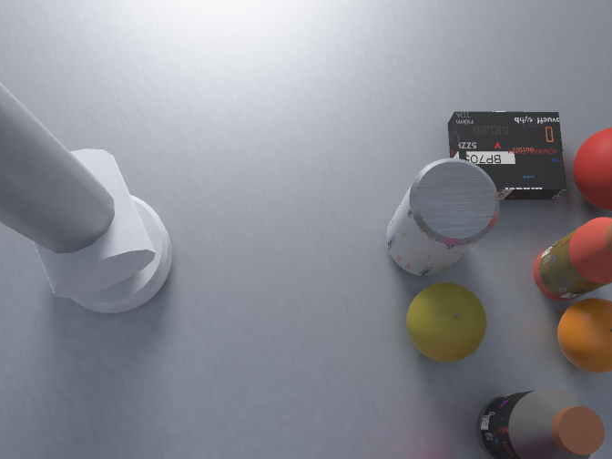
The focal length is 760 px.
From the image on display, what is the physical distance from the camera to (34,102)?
2.226 feet

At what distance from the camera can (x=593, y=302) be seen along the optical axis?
0.608 meters

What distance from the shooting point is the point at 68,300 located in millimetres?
635

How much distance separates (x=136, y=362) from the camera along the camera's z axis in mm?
625

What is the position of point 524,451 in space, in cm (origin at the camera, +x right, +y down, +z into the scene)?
(14.9, 15.2, 51.7)

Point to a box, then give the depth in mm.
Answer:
[513,150], 657 mm

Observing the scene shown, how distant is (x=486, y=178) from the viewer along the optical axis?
1.802 ft

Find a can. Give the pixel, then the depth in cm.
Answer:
(442, 216), 54.1 cm

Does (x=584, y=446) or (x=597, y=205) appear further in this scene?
(x=597, y=205)

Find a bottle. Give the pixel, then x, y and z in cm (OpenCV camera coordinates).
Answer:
(593, 256), at (21.0, 2.0, 55.2)

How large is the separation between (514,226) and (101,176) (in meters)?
0.357

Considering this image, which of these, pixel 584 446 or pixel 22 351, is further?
pixel 22 351

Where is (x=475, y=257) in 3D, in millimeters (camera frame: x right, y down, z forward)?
(148, 24, 660)

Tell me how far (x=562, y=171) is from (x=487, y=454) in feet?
0.814

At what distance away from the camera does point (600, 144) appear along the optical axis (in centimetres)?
63.1

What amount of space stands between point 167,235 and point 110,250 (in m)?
0.122

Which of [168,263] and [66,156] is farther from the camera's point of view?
[168,263]

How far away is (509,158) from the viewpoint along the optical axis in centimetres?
65.5

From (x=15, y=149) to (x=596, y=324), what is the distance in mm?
449

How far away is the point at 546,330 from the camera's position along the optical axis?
0.647 m
